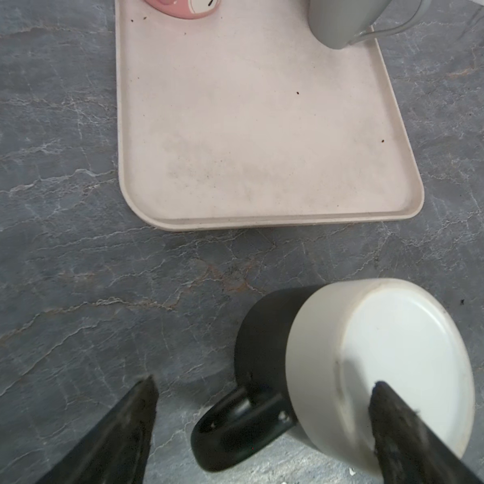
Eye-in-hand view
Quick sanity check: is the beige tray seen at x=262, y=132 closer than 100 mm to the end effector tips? no
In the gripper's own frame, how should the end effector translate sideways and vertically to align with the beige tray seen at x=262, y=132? 4 mm right, 60 mm up
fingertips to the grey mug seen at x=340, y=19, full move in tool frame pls 81 mm right, 150 mm up, 267 mm forward
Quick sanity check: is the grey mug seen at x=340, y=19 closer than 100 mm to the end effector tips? no
